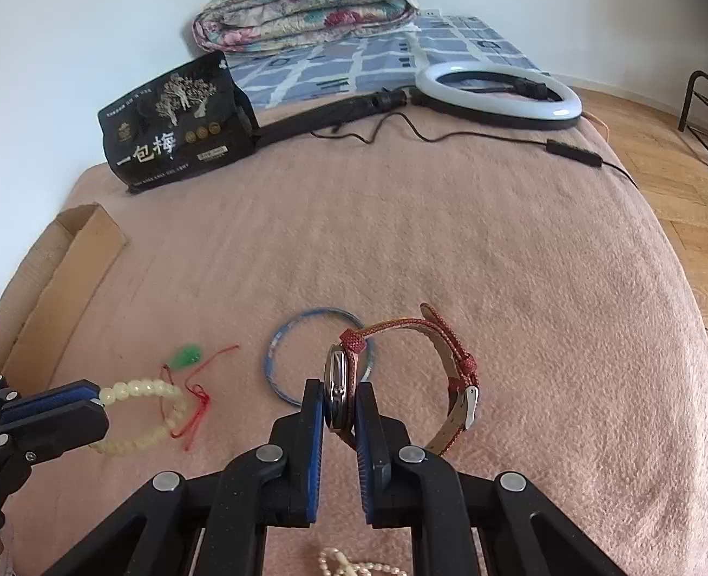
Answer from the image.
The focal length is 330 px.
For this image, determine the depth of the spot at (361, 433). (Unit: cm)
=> 9.0 cm.
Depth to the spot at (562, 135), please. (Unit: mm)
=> 322 mm.
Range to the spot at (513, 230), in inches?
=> 9.6 in.
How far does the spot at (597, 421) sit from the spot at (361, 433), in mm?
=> 162 mm.
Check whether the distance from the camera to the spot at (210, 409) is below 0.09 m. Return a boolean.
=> False
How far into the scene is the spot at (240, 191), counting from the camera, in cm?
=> 34.9 cm.
